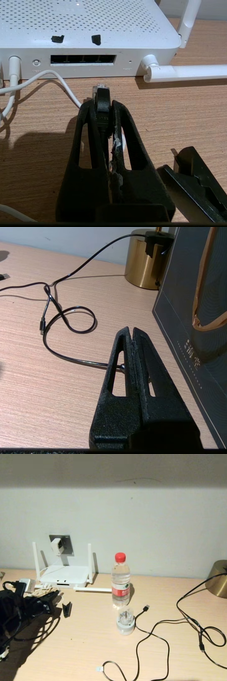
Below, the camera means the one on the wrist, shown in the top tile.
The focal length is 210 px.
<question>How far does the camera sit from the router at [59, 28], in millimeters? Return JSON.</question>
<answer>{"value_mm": 161}</answer>
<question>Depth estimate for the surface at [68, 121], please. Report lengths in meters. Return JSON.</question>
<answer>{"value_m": 0.156}</answer>
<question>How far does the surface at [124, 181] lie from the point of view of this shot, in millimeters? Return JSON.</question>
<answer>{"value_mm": 78}</answer>
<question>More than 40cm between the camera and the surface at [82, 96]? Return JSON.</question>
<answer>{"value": false}</answer>
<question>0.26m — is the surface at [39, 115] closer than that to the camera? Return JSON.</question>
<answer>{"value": true}</answer>
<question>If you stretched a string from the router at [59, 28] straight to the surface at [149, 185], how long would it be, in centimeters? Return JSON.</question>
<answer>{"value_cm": 13.9}</answer>
